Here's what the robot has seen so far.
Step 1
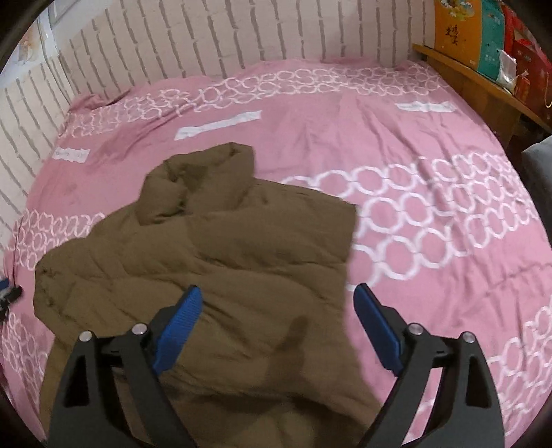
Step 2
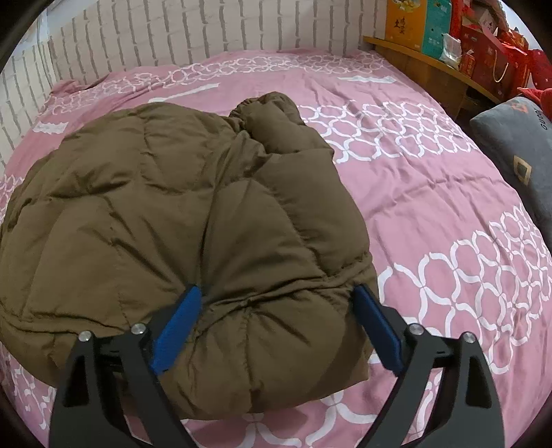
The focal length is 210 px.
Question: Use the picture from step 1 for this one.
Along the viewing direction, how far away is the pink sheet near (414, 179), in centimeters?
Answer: approximately 31.3 cm

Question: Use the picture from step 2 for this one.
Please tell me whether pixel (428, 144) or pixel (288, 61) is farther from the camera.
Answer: pixel (288, 61)

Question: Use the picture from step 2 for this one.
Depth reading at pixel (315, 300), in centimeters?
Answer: approximately 10.1 cm

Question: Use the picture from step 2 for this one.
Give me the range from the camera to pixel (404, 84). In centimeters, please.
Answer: approximately 52.3 cm

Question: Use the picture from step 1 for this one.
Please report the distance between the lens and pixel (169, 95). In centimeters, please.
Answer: approximately 56.1 cm

